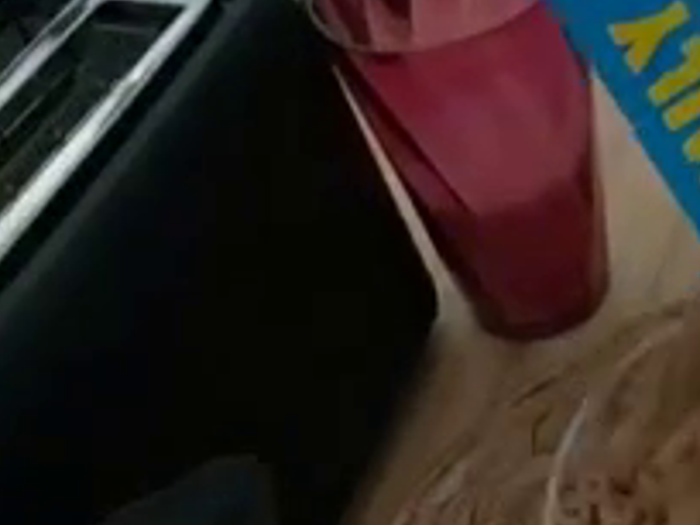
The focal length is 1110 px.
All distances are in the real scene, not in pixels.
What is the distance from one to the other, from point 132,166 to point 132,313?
40 mm

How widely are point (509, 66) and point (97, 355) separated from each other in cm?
15.2

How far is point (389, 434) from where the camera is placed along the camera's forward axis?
43.5cm

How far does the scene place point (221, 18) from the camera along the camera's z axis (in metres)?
0.346

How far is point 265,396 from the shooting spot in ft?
1.171

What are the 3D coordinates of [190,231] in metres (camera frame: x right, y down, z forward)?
(-0.044, -0.008, 0.320)

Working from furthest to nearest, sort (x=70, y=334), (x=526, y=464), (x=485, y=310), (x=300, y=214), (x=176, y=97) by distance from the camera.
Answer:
(x=485, y=310) → (x=526, y=464) → (x=300, y=214) → (x=176, y=97) → (x=70, y=334)

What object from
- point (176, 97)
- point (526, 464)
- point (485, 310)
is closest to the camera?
point (176, 97)

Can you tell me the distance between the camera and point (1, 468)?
27.7cm

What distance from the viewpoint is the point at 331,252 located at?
376 mm

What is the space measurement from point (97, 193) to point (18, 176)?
25 millimetres

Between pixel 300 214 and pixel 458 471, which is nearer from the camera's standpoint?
pixel 300 214

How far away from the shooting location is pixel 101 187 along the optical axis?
305 millimetres

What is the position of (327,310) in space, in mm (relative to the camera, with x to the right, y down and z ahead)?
(-7, 16, 378)

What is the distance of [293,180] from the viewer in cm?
35.5

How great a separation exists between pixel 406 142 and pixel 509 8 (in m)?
0.063

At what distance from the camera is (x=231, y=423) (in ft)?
1.129

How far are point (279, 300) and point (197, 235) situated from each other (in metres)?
0.044

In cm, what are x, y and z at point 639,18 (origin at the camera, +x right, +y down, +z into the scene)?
(4.9, -4.1, 18.5)

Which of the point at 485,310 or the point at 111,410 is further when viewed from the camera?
the point at 485,310

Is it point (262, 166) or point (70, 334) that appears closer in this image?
point (70, 334)

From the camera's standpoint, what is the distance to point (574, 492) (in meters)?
0.311

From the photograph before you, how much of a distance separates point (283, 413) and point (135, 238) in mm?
88
